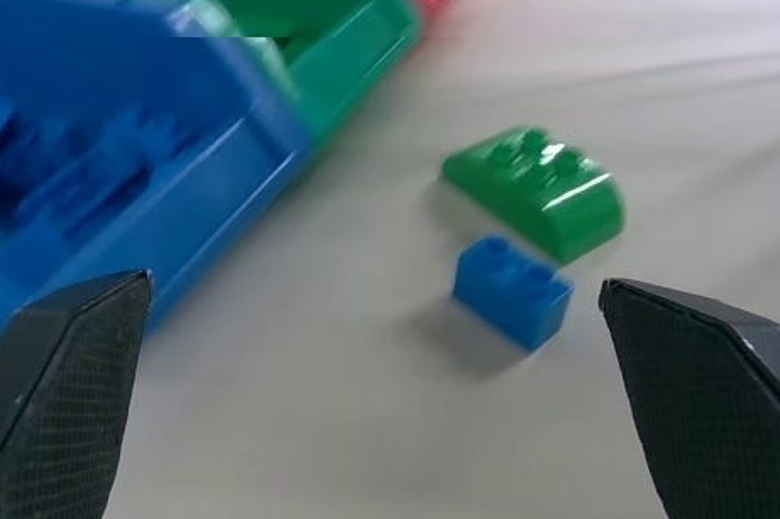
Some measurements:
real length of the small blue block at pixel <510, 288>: 3.5cm
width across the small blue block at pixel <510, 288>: 2.4cm
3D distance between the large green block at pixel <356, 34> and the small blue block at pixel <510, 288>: 12.8cm
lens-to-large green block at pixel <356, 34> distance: 26.4cm
